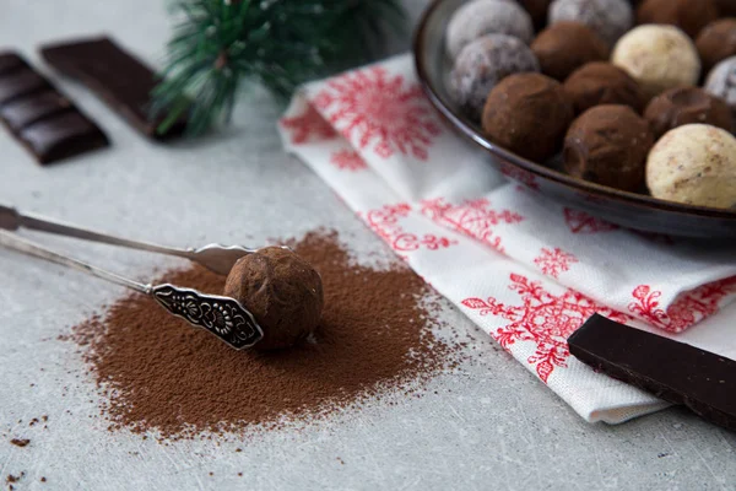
the cocoa powder pile at 263,382 distance to camera - 0.337 metres
the chocolate bar segment at 113,80 distance to camera - 0.482 metres
the chocolate truffle at 277,295 distance to camera - 0.333 metres
the white chocolate truffle at 658,58 distance to camera - 0.407 metres
